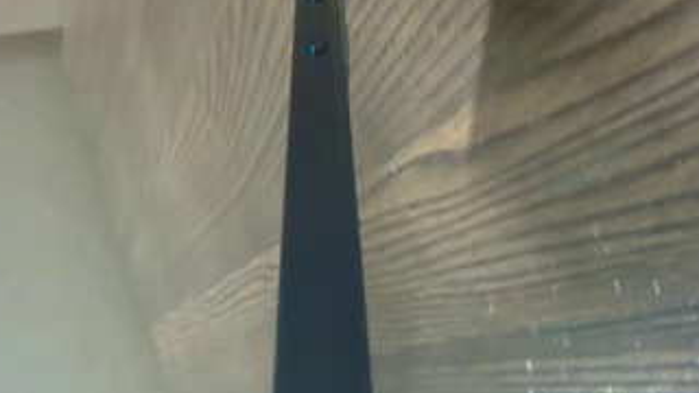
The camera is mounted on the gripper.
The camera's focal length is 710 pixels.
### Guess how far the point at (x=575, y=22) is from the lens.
7.1in.

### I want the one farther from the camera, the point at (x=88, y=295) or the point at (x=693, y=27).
The point at (x=88, y=295).

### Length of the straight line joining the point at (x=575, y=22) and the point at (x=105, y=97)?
24.4in.

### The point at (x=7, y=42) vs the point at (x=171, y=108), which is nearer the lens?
The point at (x=171, y=108).

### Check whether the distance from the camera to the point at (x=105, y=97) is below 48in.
Yes.

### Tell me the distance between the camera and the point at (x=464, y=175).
9.3in.

